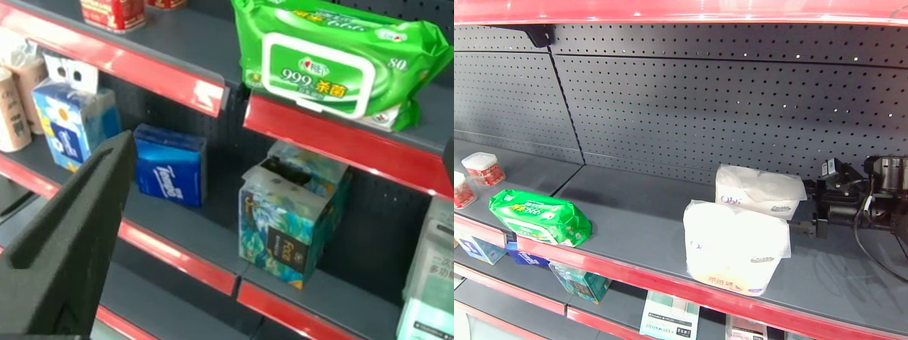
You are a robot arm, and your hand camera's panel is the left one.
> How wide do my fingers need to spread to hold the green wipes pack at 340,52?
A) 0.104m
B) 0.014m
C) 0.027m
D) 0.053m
A
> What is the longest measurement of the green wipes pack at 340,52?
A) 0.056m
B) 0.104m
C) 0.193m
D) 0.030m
C
